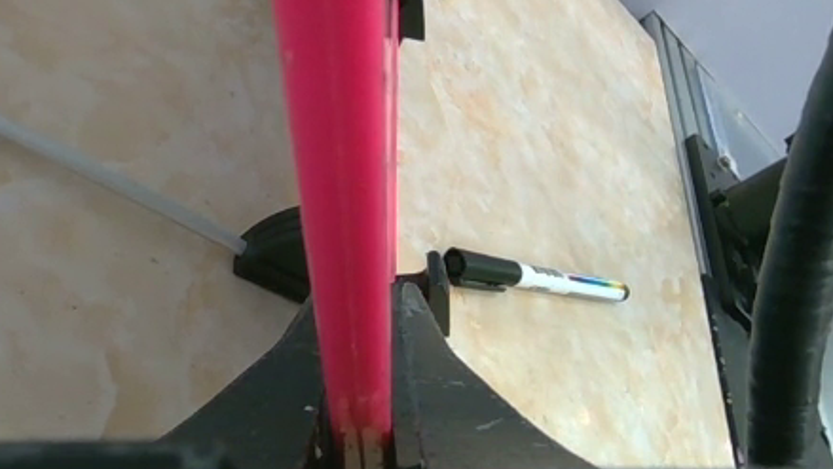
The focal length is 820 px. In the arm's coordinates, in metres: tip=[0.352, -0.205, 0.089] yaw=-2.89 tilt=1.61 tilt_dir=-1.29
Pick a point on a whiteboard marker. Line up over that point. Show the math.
Whiteboard marker: pixel (477, 272)
Going straight down, the gripper lands at: (166, 446)
Error right in the image: about 0.118 m
Error up in the image: about 0.110 m
Image right, in the arm's axes = (cos(yaw), sin(yaw)) = (cos(-2.89), sin(-2.89)) = (-0.969, -0.249)
Image up, in the arm's axes = (-sin(yaw), cos(yaw)) = (0.249, -0.969)
Move = error right * image right + error up * image up = 0.118 * (-0.969, -0.249) + 0.110 * (0.249, -0.969) = (-0.087, -0.136) m
Target = tip + move = (0.352, -0.205) + (-0.087, -0.136) = (0.265, -0.341) m
Distance to move = sqrt((-0.087)^2 + (-0.136)^2) = 0.161 m
Lined up before the move (within 0.02 m)? 0.161 >= 0.02, so no
